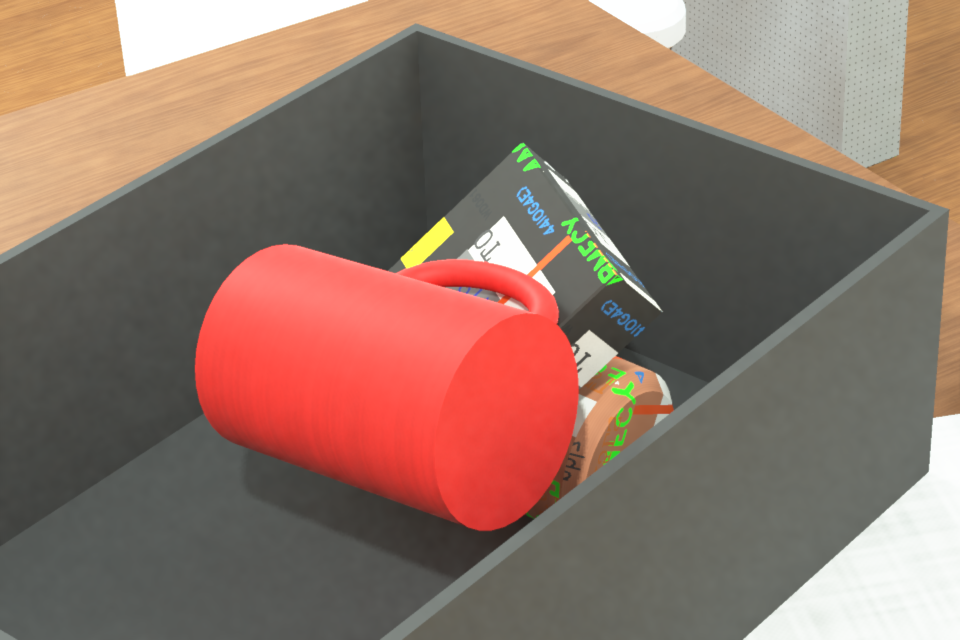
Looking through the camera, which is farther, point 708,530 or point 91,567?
point 91,567

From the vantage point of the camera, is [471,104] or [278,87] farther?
[278,87]

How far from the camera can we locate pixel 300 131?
3.404ft

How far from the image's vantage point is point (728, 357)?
1041 millimetres

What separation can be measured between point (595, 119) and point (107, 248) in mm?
205

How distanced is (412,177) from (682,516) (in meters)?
0.30

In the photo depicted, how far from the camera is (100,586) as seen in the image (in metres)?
0.96

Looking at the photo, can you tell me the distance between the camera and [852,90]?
2.62 meters

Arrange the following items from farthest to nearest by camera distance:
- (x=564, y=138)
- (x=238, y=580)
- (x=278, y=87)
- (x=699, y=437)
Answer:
(x=278, y=87) → (x=564, y=138) → (x=238, y=580) → (x=699, y=437)

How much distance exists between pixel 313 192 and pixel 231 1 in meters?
1.00

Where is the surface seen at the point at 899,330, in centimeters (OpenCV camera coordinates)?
(15.4, 0.4, 94.0)

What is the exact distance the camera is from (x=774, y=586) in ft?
3.05

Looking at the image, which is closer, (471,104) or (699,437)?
(699,437)

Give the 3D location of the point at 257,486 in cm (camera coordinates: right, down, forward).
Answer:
(-8.8, 6.6, 100.6)

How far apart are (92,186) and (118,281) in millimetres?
246

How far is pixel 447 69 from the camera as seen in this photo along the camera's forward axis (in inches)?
42.28

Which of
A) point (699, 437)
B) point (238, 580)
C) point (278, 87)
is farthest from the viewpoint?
point (278, 87)

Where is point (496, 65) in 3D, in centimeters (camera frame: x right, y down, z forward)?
(0.7, -10.5, 105.3)

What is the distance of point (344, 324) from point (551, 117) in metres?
0.23

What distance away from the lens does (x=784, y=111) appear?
2716mm

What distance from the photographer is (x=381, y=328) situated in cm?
83.6

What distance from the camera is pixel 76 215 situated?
37.65 inches

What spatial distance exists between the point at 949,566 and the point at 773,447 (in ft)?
0.35
